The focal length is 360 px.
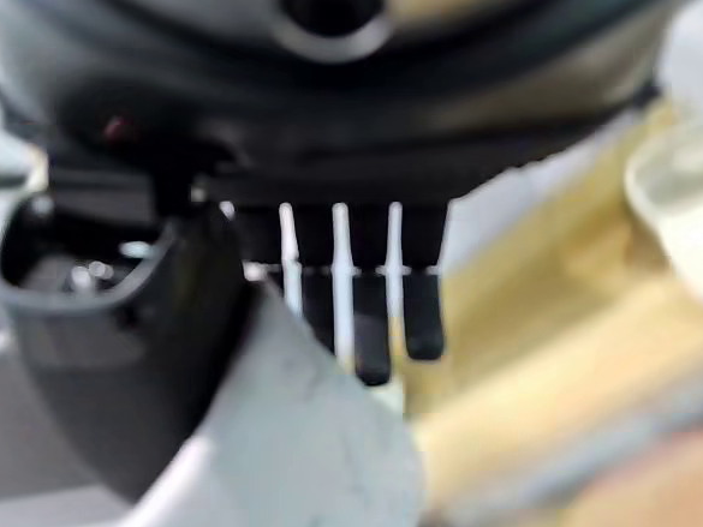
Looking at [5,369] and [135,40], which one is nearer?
[135,40]

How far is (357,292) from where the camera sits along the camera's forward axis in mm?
124

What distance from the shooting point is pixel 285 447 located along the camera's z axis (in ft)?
0.22

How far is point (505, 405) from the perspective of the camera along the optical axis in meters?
0.28

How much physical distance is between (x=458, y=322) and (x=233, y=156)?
1.347 ft

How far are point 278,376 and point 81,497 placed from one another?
0.221 feet

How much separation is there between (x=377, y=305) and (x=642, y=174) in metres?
0.28

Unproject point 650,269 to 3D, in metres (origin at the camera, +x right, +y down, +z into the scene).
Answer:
(0.228, 0.005, 0.270)

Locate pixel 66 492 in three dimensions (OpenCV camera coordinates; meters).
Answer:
(-0.073, 0.059, 0.093)

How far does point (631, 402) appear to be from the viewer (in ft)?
0.68

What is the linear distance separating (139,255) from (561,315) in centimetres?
35.0

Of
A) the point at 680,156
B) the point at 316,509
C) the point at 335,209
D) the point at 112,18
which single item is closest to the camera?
the point at 112,18

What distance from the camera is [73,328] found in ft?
0.18

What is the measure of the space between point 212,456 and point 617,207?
1.390ft

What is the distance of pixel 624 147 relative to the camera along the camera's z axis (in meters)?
0.35

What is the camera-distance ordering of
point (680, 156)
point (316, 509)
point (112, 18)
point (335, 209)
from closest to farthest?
point (112, 18), point (316, 509), point (335, 209), point (680, 156)

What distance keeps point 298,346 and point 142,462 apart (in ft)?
0.12

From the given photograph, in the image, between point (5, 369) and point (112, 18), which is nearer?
point (112, 18)

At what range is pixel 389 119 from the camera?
0.171 feet

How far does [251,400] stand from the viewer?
0.07 meters

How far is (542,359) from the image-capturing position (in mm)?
289

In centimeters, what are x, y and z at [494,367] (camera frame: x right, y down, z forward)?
(13.8, 10.1, 34.4)

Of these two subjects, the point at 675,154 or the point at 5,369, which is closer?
the point at 5,369
